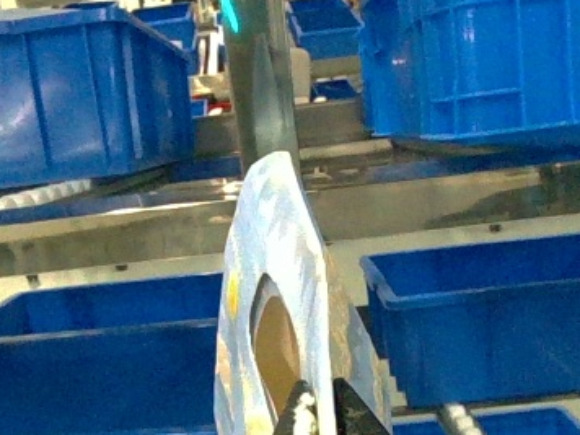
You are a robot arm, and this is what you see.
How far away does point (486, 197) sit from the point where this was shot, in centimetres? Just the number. 42.0
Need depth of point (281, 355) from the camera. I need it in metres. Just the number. 0.139
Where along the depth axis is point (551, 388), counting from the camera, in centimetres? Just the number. 95.7
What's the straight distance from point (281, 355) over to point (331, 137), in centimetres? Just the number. 100.5
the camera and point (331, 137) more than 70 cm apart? yep
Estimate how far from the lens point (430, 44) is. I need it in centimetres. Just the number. 43.6
